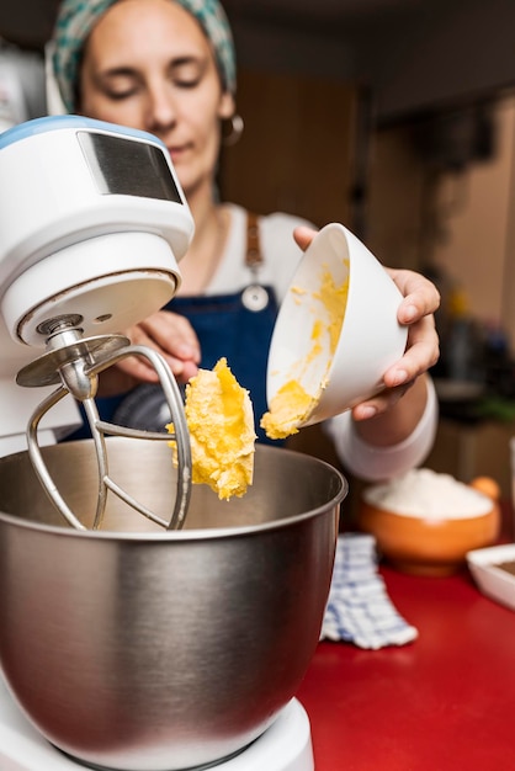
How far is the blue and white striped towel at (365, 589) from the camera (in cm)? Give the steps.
Edge pixels: (368, 535), (368, 650)
Physical size ≈ 12.4 cm
Apparent size = 650 − 535 = 115 px
Focal length ≈ 730 px
Distance = focal length × physical size ÷ apparent size = 730 × 12.4 ÷ 115 = 78.7 cm
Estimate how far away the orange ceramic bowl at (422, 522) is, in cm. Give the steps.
Edge pixels: (360, 522), (500, 522)
Physical size ≈ 17.0 cm
Apparent size = 500 − 360 = 140 px
Distance = focal length × physical size ÷ apparent size = 730 × 17.0 ÷ 140 = 88.6 cm
